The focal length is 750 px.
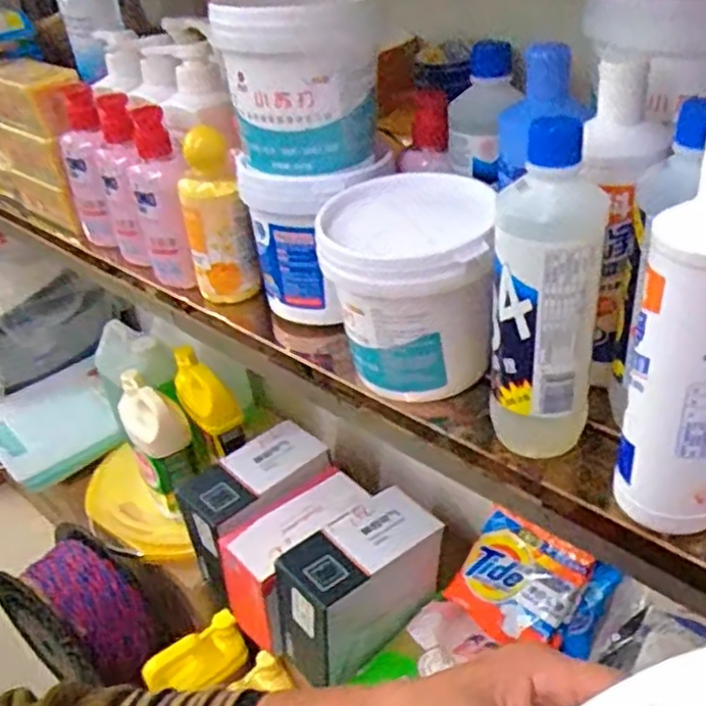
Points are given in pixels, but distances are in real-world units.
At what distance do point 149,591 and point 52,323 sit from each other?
558 mm

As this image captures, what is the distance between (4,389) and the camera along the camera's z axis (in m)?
1.369

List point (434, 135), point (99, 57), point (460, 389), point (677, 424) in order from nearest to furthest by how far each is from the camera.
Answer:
point (677, 424) < point (460, 389) < point (434, 135) < point (99, 57)

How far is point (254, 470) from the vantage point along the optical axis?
1.007 metres

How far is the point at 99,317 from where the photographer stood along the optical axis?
4.602 feet

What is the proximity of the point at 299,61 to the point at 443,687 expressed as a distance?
0.401 meters

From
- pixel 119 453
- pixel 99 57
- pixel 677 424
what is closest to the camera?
pixel 677 424

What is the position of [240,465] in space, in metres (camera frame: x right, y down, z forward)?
(-0.151, 0.151, 1.005)

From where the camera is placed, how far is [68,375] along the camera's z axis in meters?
1.384

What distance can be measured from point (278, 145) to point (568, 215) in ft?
0.790

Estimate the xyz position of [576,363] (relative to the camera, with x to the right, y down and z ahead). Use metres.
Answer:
(0.132, 0.006, 0.434)

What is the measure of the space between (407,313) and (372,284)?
0.031 m

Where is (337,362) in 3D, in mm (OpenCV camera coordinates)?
(-12, 8, 598)

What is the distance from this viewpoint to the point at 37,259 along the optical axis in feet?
4.589

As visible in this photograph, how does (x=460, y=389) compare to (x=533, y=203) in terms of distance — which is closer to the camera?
(x=533, y=203)

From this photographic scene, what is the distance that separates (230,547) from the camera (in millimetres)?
934

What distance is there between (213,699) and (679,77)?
0.431m

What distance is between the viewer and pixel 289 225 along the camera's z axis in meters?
0.574

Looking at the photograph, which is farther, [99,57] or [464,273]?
[99,57]

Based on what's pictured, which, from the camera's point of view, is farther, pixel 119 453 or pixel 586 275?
pixel 119 453

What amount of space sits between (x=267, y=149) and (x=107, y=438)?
0.822m

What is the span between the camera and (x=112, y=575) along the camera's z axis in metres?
1.110

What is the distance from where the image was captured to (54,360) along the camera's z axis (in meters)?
1.393
